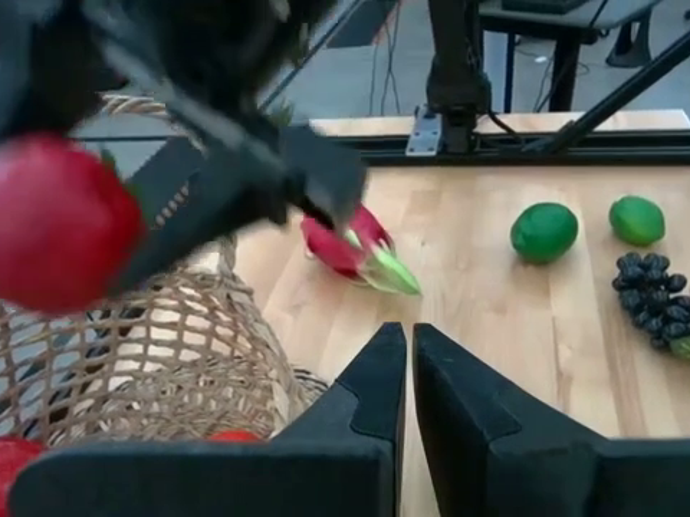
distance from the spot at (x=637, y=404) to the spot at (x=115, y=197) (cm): 43.3
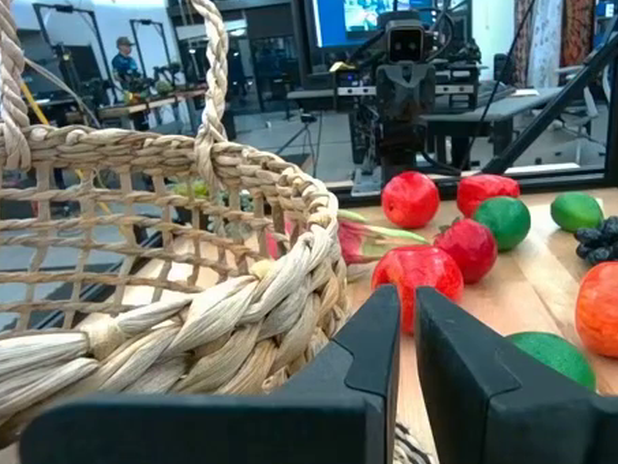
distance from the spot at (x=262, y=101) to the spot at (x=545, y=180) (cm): 521.4
